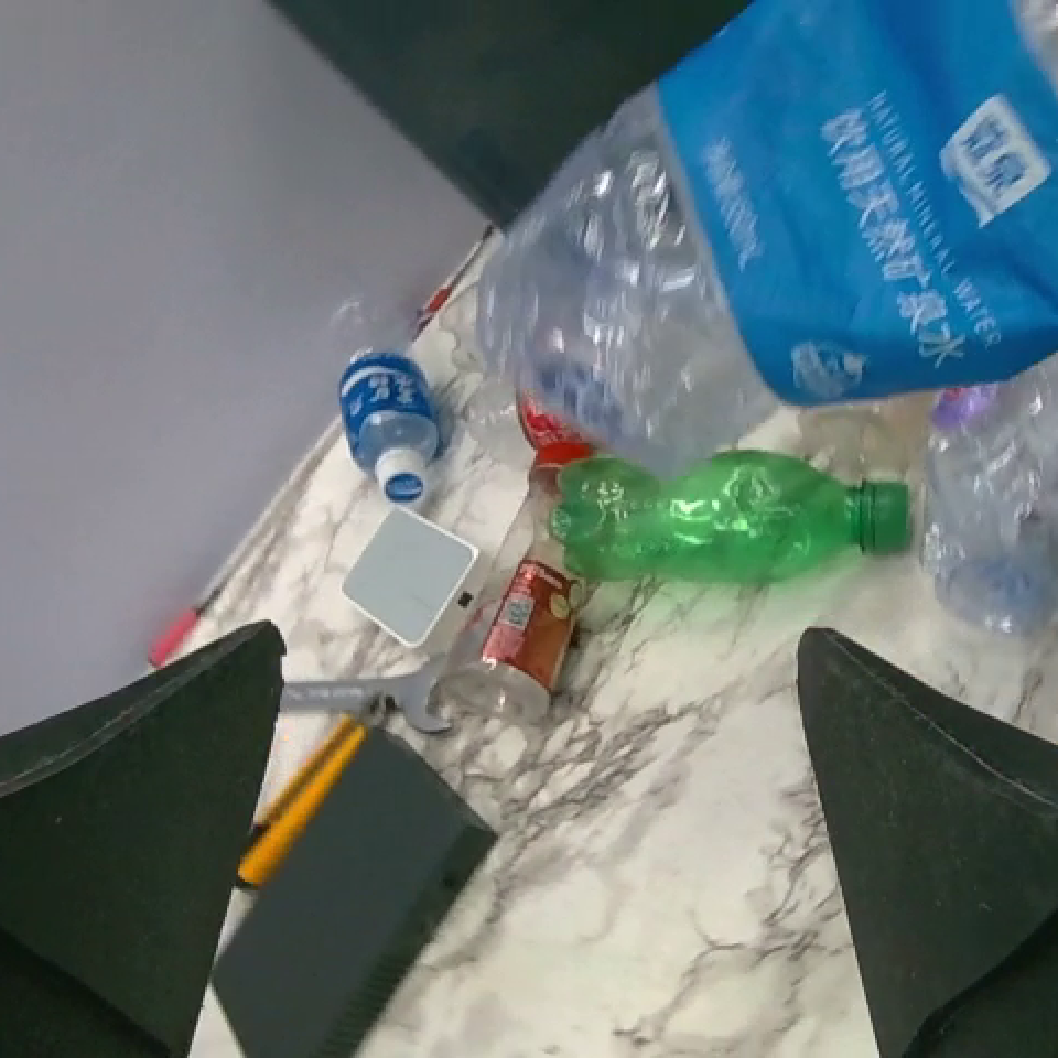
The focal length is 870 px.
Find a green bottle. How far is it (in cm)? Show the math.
Position in the image: (750, 516)
Edges: (552, 516), (909, 516)
Size in pixels = 909 - 552 = 357 px
Real size: about 15.8 cm
Depth = focal length * real size / size in pixels = 870 * 15.8 / 357 = 38.5 cm
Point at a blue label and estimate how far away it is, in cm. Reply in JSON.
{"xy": [915, 221], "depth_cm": 13.9}
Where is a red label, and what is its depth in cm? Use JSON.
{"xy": [530, 638], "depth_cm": 40.8}
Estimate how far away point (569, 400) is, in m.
0.180
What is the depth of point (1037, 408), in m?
0.368
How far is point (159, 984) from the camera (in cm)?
10.6
